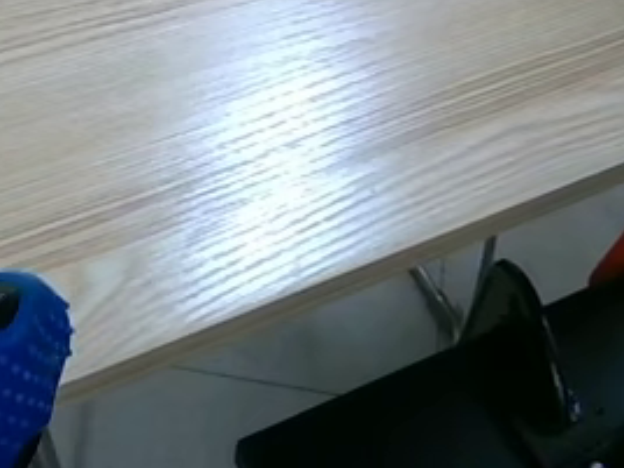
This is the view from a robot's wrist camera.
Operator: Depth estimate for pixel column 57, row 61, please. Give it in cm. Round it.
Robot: Depth: 33 centimetres.
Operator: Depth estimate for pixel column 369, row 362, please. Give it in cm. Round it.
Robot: Depth: 107 centimetres.
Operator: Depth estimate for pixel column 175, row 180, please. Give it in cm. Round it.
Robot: Depth: 30 centimetres.
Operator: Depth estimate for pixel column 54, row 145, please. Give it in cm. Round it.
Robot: Depth: 31 centimetres.
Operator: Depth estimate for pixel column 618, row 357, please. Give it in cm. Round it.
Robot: Depth: 54 centimetres.
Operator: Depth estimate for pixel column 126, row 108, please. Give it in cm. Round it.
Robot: Depth: 32 centimetres.
